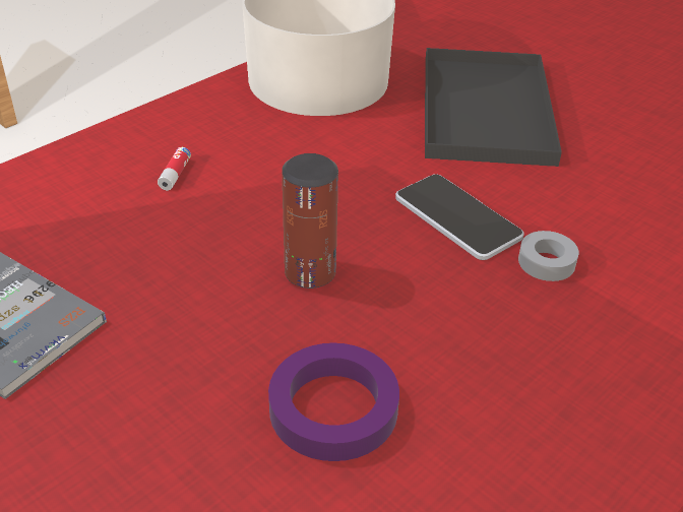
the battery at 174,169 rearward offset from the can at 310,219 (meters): 0.188
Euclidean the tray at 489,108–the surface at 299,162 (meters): 0.428
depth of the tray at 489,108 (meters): 1.159
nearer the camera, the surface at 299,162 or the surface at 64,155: surface at 299,162
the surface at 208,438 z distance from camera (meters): 0.738
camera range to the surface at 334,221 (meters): 0.843
